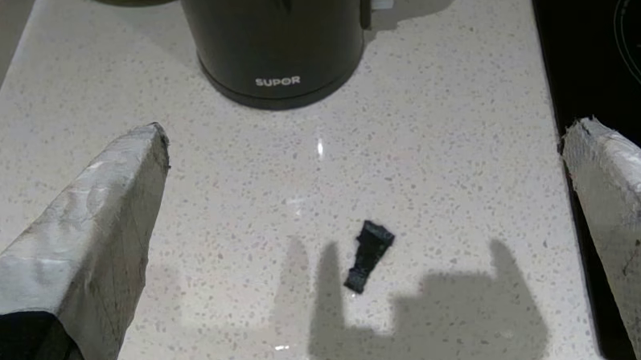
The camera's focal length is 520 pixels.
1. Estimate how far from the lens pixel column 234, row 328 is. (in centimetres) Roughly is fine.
~35cm
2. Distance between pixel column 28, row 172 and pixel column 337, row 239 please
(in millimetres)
~245mm
